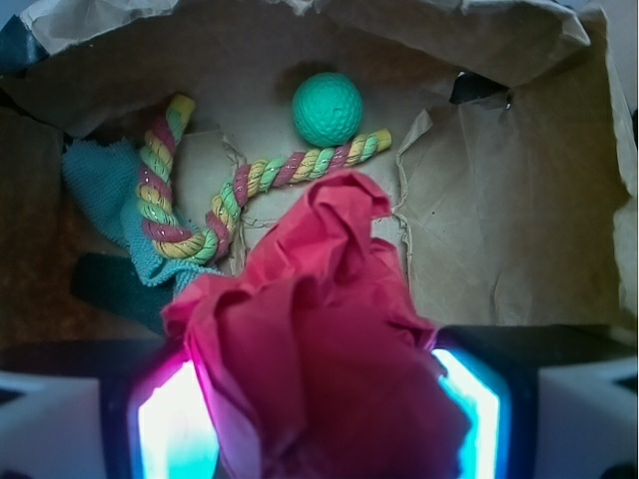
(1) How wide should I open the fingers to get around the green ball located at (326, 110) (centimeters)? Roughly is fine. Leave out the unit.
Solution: 4
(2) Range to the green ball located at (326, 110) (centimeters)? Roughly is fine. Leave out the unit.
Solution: 19
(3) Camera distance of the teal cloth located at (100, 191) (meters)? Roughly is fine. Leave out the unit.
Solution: 0.19
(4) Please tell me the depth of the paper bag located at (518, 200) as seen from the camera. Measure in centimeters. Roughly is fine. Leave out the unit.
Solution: 19
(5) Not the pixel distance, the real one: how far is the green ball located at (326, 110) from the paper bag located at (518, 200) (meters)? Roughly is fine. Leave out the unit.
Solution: 0.13
